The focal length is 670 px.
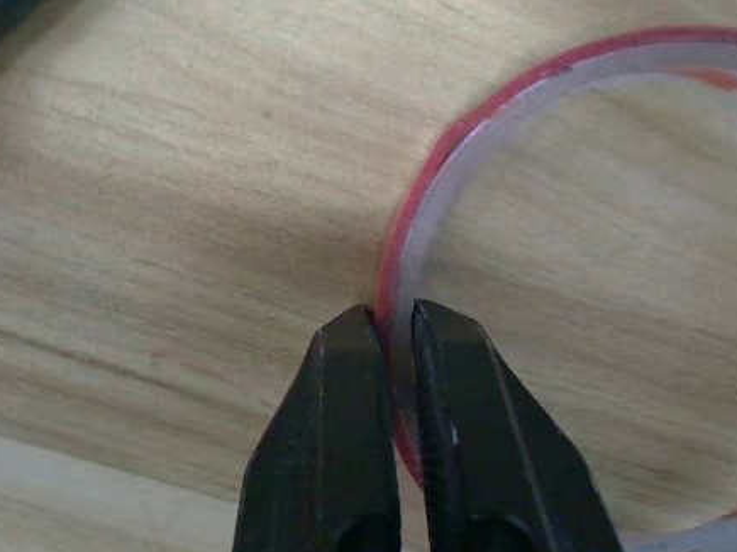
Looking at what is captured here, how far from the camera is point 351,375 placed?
77 millimetres

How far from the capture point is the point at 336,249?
0.343 feet

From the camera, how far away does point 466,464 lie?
0.067m

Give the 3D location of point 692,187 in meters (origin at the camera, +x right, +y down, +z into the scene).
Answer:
(0.054, -0.015, 0.113)

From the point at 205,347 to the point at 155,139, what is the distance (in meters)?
0.033

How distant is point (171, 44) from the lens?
3.70 inches

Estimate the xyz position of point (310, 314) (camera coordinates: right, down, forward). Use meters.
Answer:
(-0.009, 0.006, 0.106)

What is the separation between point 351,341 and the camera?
8.3 centimetres

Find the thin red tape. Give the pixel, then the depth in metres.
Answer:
(648, 307), 0.116 metres

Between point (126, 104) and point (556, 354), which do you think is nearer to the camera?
point (126, 104)

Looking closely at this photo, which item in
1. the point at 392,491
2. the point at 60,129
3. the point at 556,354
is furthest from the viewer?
the point at 556,354

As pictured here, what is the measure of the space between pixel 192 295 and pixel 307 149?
2.8cm

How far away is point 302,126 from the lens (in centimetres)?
9.8

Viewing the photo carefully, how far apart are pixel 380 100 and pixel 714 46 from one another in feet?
0.180

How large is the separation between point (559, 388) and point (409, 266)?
0.037m

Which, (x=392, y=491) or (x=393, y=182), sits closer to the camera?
(x=392, y=491)

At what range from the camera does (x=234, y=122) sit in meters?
0.096

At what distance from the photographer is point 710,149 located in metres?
0.113
